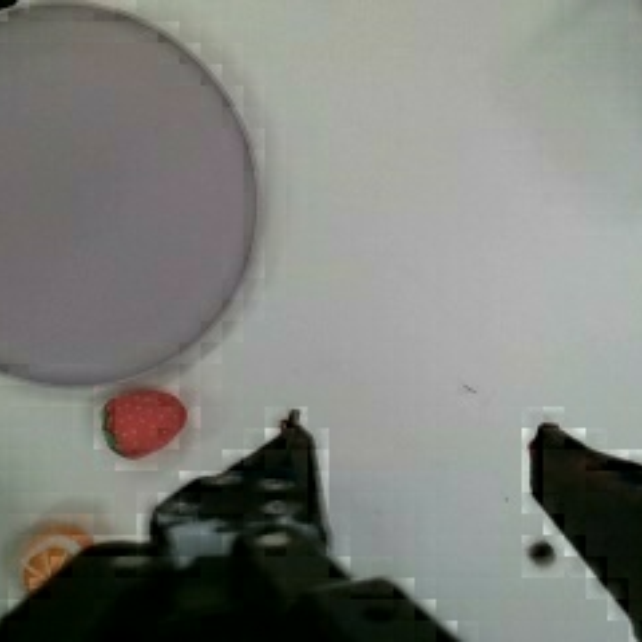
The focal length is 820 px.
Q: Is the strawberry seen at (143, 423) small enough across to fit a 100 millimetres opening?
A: Yes.
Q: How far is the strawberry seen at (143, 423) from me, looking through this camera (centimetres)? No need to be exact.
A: It's about 49 centimetres away.
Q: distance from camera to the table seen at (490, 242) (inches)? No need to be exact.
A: About 20 inches from the camera.
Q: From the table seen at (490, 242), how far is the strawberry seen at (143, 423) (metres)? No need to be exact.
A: Estimated: 0.24 metres.
